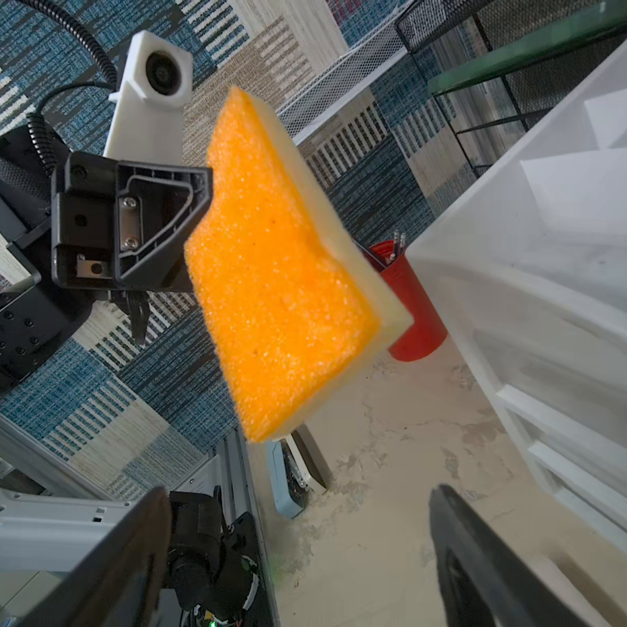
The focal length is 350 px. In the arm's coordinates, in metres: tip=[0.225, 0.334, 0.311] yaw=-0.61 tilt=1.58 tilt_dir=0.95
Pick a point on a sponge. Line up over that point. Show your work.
Sponge: pixel (303, 312)
Spot straight below the gripper: below the image
Error right in the image ≈ 0.022 m
Error up in the image ≈ 0.038 m
Image right, in the arm's axes = (cos(yaw), sin(yaw)) = (cos(-0.61), sin(-0.61)) = (0.820, -0.573)
Image up, in the arm's axes = (-sin(yaw), cos(yaw)) = (0.573, 0.820)
Move = error right × image right + error up × image up = 0.022 × (0.820, -0.573) + 0.038 × (0.573, 0.820) = (0.040, 0.019) m
New position = tip + move = (0.225, 0.334) + (0.040, 0.019) = (0.265, 0.353) m
Length of the move = √(0.040² + 0.019²) = 0.044 m
Lined up before the move (within 0.02 m)? 0.044 ≥ 0.02, so no
